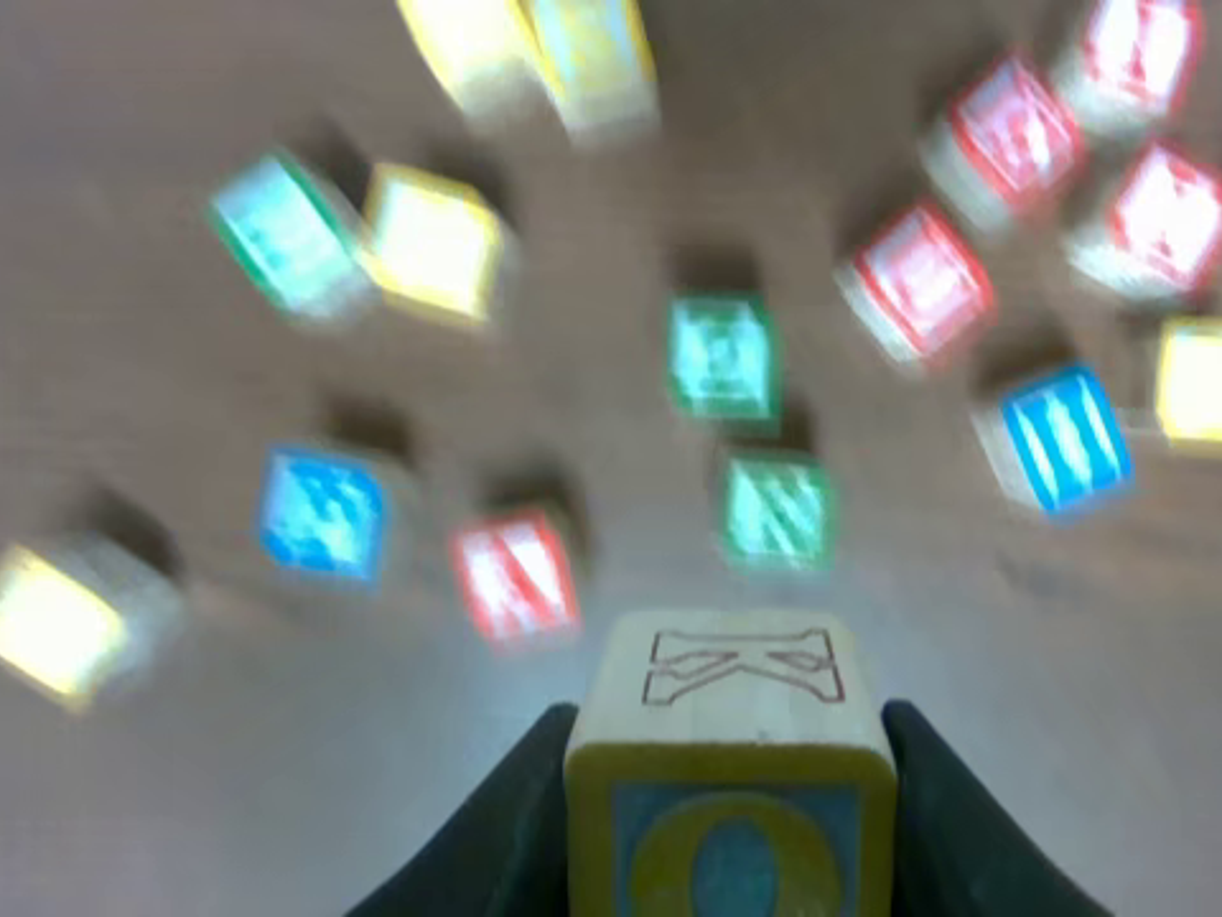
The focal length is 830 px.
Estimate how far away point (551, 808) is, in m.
0.074
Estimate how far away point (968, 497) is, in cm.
27.4
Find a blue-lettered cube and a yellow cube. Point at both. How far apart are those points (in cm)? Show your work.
Blue-lettered cube: at (1050, 431), depth ≈ 24.2 cm
Yellow cube: at (1213, 355), depth ≈ 24.2 cm
Offset in the image plane ≈ 5.3 cm
Depth offset = 24.2 - 24.2 = 0.0 cm
Straight-line distance = sqrt(offset in the image plane^2 + depth offset^2) = sqrt(5.3^2 + 0.0^2) = 5.3 cm
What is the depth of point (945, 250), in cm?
23.8
